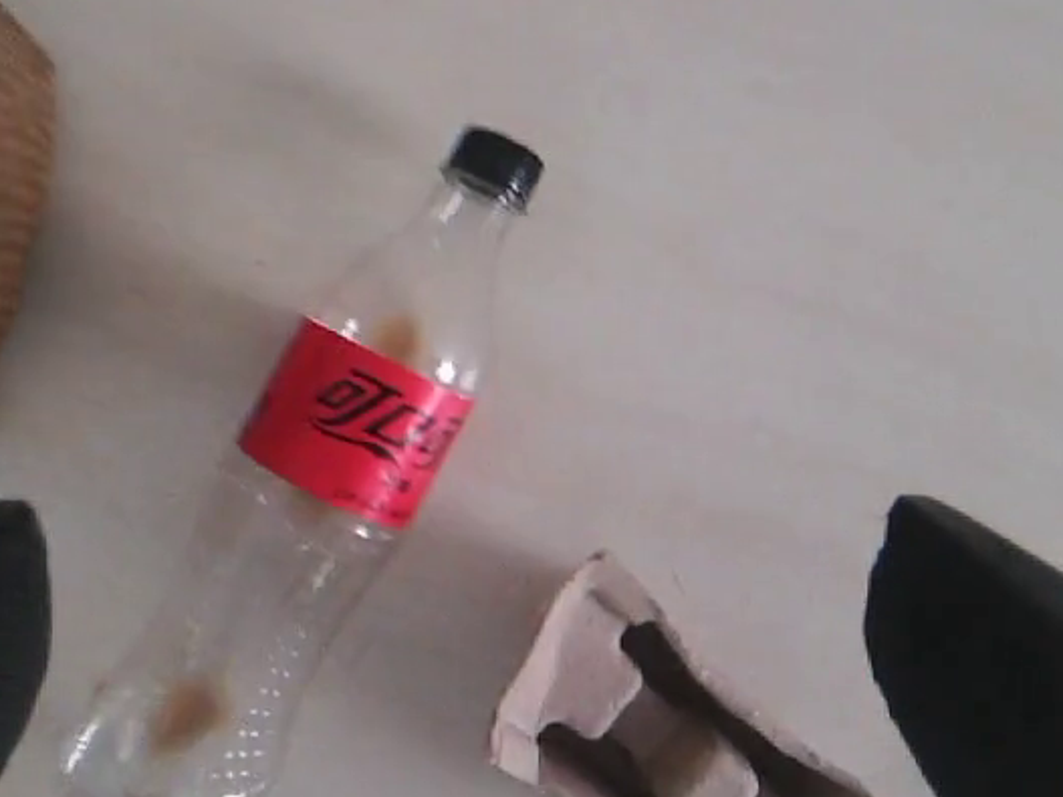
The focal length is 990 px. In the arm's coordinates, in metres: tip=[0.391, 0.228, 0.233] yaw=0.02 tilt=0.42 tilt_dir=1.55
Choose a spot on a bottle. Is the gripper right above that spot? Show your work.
Bottle: at (349, 430)
Going straight down, the gripper lands at: (444, 445)
Gap right in the picture ≈ -0.028 m
Gap up in the picture ≈ 0.006 m
Picture right, in the arm's axes = (cos(yaw), sin(yaw)) = (cos(0.02), sin(0.02)) = (1.000, 0.020)
Picture up, in the arm's axes = (-sin(yaw), cos(yaw)) = (-0.020, 1.000)
Move = gap right × picture right + gap up × picture up = -0.028 × (1.000, 0.020) + 0.006 × (-0.020, 1.000) = (-0.028, 0.005) m
Target = tip + move = (0.391, 0.228) + (-0.028, 0.005) = (0.363, 0.233) m
Length of the move = √((-0.028)² + 0.005²) = 0.028 m
Lined up (within 0.02 m)? 0.028 ≥ 0.02, so no
